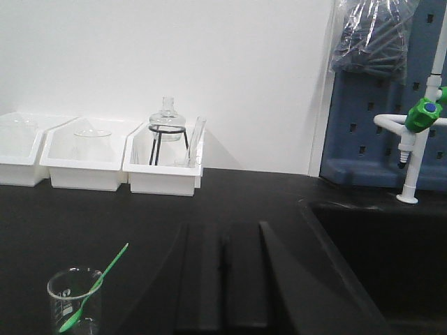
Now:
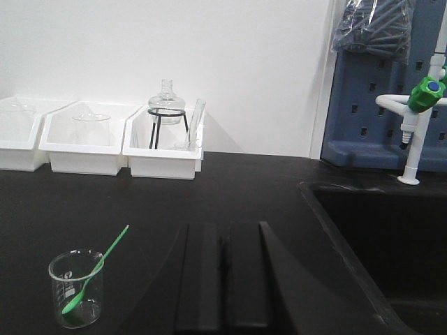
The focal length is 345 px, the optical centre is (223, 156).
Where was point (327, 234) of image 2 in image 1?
[326, 253]
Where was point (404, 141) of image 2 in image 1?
[401, 160]
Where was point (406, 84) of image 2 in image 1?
[403, 103]
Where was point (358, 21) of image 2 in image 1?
[356, 43]
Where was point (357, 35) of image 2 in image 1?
[354, 56]
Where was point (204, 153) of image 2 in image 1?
[204, 169]
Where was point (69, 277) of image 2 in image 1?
[67, 295]
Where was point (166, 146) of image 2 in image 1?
[166, 163]
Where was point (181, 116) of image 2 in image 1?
[182, 133]
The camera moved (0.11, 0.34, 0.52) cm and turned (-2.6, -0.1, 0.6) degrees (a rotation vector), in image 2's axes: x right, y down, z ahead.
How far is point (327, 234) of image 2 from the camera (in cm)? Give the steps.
Same point in image 1: (326, 253)
Lens distortion: small
Corrected for the turn = (326, 253) rotated by (2.6, 0.1, -0.6) degrees = (326, 235)
Shift in x = 326 - 327 = -1 px, too small to triangulate
Depth by eye ≈ 54.5 cm
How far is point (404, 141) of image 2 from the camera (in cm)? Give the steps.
Same point in image 1: (401, 160)
Lens distortion: small
Corrected for the turn = (401, 160) rotated by (2.6, 0.1, -0.6) degrees = (402, 142)
Shift in x = 402 - 404 = -2 px, too small to triangulate
Depth by eye ≈ 62.4 cm
